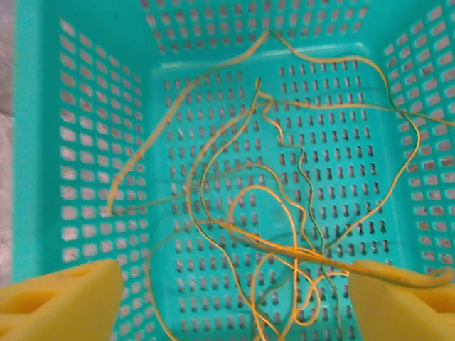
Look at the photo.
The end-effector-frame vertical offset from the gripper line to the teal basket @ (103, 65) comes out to 5.6 cm up.
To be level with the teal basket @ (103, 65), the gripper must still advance 12.6 cm.
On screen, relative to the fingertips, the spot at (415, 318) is lower.
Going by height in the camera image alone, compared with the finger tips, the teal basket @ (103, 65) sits higher.
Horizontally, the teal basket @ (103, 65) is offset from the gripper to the left.
